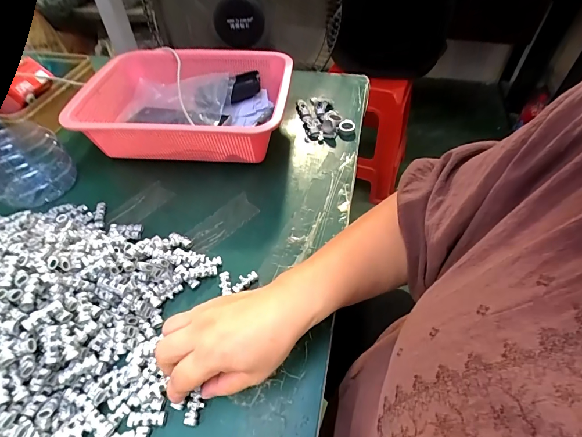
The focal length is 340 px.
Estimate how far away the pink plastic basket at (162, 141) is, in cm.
52.5
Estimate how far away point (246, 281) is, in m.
0.361
